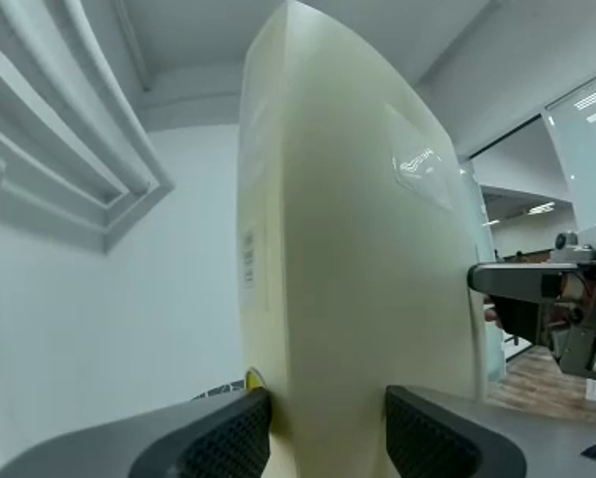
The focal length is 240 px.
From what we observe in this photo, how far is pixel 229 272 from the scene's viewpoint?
1.677m

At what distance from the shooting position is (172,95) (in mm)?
2092

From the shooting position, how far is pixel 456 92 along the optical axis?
2414 millimetres

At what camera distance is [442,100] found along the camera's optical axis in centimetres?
260.5

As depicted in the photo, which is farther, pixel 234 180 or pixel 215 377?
pixel 234 180

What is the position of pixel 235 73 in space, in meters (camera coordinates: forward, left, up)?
(2.229, 0.659, 1.695)

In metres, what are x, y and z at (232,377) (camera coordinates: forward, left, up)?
(1.499, 0.488, -0.966)

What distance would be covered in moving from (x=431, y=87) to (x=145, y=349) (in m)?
4.199

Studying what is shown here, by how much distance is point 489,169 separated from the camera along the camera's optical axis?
99.23 inches

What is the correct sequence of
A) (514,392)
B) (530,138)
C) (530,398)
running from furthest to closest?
(530,138) > (514,392) > (530,398)

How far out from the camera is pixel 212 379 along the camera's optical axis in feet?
4.836

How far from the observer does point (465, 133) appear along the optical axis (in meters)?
2.423

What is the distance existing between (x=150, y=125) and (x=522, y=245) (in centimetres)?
573.6

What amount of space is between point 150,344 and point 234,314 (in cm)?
64.6

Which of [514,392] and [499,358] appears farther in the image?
[499,358]

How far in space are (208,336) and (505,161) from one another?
4179mm

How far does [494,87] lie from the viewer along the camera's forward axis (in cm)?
198.5

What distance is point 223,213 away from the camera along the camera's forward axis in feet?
5.813

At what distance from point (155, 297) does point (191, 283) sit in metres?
0.284

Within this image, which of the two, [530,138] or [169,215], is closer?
[169,215]

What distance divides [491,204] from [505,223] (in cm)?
69.6

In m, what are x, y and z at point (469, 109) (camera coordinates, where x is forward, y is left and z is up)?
(2.334, -2.005, 1.660)

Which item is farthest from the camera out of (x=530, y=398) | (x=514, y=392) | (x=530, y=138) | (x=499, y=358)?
(x=530, y=138)
